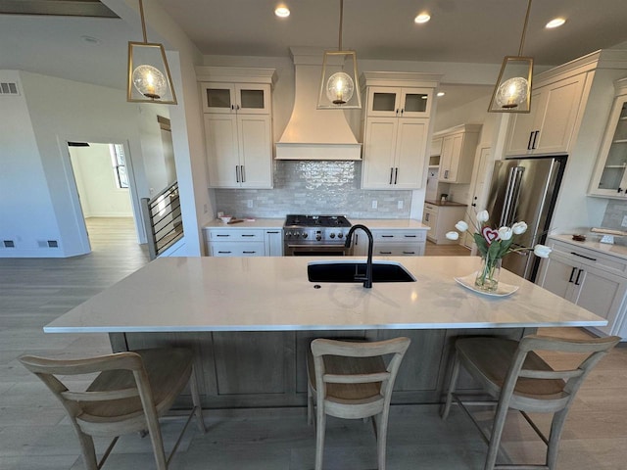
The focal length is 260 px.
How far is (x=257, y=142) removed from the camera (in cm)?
327

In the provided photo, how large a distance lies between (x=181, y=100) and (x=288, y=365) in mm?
2736

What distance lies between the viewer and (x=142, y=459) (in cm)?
143

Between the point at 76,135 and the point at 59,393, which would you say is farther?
the point at 76,135

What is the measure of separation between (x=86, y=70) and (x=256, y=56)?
2649 mm

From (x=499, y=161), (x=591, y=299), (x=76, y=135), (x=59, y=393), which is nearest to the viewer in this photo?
(x=59, y=393)

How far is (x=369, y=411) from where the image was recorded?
1.18 meters

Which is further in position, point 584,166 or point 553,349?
point 584,166

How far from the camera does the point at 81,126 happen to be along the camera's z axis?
450 centimetres

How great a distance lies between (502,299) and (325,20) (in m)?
2.79

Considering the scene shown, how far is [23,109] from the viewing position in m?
3.94

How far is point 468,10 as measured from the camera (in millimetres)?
2271

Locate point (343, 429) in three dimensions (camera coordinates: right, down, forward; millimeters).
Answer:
(187, 1217, 1604)

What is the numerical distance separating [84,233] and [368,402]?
5813 millimetres

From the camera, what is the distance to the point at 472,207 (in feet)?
17.4

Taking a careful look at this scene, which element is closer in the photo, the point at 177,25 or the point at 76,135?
the point at 177,25

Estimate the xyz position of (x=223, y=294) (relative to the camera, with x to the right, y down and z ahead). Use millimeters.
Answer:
(-508, 336, 1451)

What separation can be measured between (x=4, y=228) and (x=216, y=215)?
385 centimetres

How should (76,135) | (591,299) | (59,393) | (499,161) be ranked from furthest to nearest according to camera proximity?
(76,135), (499,161), (591,299), (59,393)

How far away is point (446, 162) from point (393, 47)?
3596 mm

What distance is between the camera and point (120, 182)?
303 inches

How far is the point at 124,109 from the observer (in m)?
4.96

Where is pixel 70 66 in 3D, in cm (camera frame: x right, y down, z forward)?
(-343, -238, 361)
